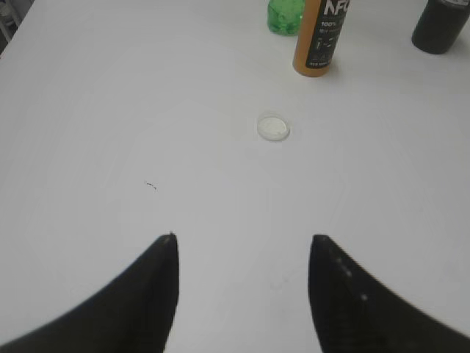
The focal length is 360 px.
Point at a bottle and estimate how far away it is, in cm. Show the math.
Pixel: (324, 15)
Edge pixels: (300, 32), (337, 40)
Size in pixels = sqrt((337 - 300)^2 + (40 - 32)^2) = 38 px
True size ≈ 4.8 cm
Depth = focal length * true size / size in pixels = 360 * 4.8 / 38 = 45.5 cm
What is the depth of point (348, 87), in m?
0.493
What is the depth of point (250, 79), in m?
0.492
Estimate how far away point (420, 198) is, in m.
0.390
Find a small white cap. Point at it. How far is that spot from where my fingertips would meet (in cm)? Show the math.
Where the fingertips would meet: at (244, 263), depth ≈ 12.0 cm
Small white cap: at (273, 129), depth ≈ 43.9 cm
Ahead = object depth - fingertip depth = 43.9 - 12.0 = 31.9 cm
Right of the fingertips ≈ 4.2 cm
Down from the fingertips ≈ -7.8 cm
Distance = sqrt(ahead^2 + right^2 + down^2) = sqrt(31.9^2 + 4.2^2 + (-7.8)^2) = 33.1 cm
